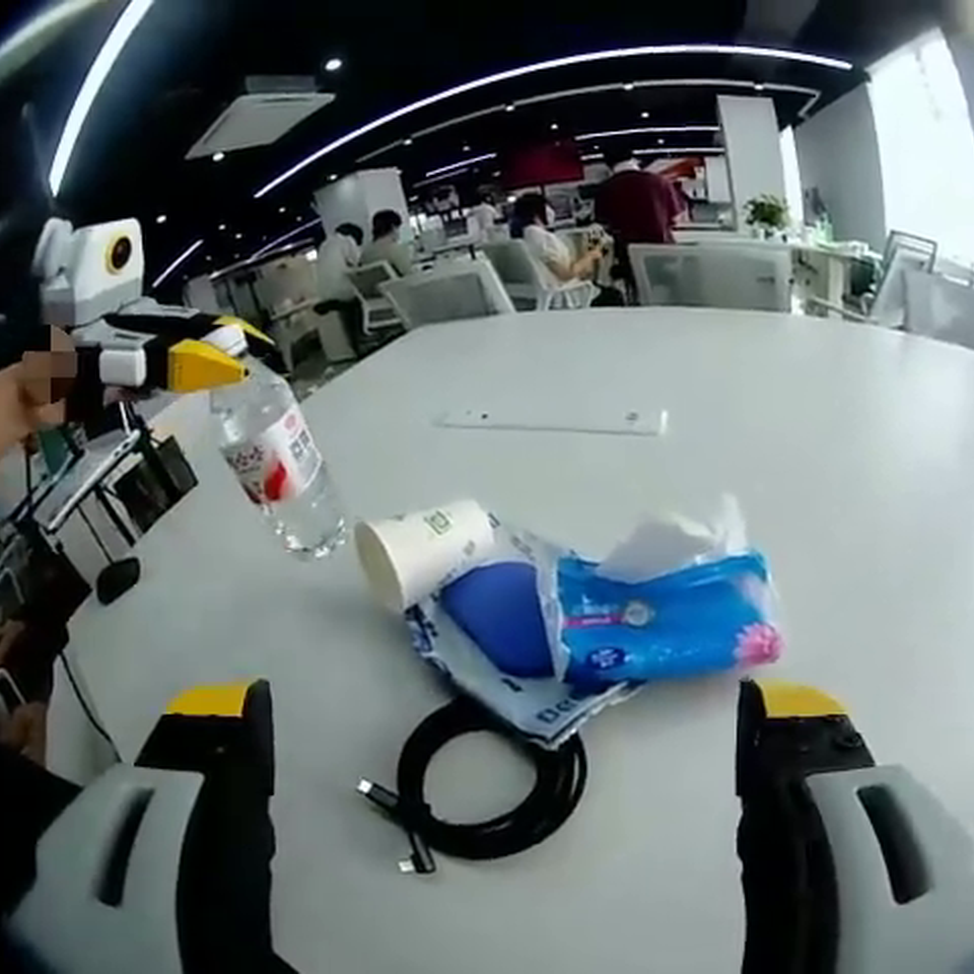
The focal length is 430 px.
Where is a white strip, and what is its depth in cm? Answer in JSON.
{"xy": [333, 143], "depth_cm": 329.9}
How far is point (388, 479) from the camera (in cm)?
50.6
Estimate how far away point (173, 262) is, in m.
3.82
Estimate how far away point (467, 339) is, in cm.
95.0
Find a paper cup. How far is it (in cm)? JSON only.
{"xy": [414, 552], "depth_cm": 27.4}
